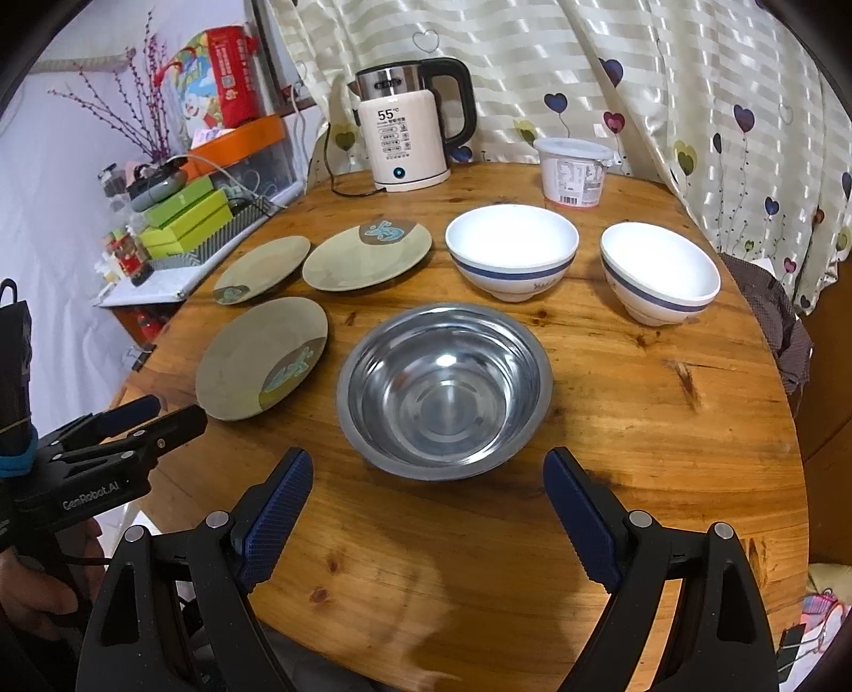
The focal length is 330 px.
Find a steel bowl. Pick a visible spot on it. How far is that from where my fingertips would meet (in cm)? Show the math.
Where the fingertips would meet: pixel (428, 451), depth ≈ 12.9 cm
Steel bowl: pixel (448, 387), depth ≈ 23.2 cm
Ahead = object depth - fingertip depth = 23.2 - 12.9 = 10.3 cm
Right of the fingertips ≈ 1.5 cm
Down from the fingertips ≈ -1.8 cm
Straight-line distance = √(ahead² + right² + down²) = √(10.3² + 1.5² + (-1.8)²) = 10.6 cm
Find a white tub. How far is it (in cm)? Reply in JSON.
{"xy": [575, 166], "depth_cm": 34.4}
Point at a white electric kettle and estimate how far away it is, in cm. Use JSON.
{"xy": [400, 123], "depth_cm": 42.6}
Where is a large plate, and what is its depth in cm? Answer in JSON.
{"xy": [371, 253], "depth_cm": 36.7}
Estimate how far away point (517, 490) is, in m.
0.178
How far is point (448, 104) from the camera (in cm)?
46.4
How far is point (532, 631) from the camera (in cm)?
12.1
